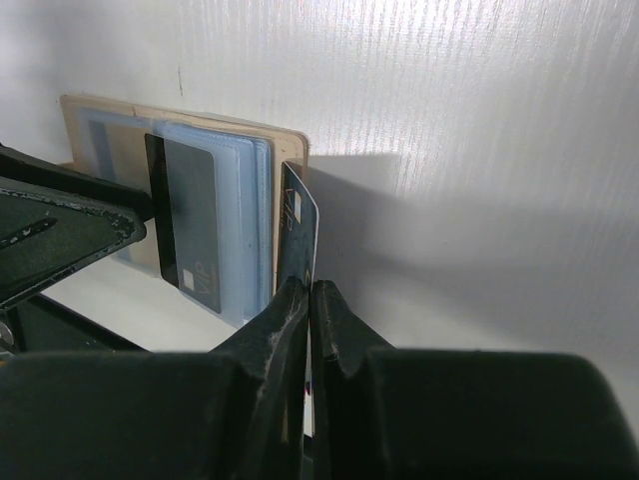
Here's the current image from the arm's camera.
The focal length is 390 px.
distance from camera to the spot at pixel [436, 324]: 163 mm
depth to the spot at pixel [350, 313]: 104 mm
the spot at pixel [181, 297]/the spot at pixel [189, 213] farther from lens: the spot at pixel [181, 297]
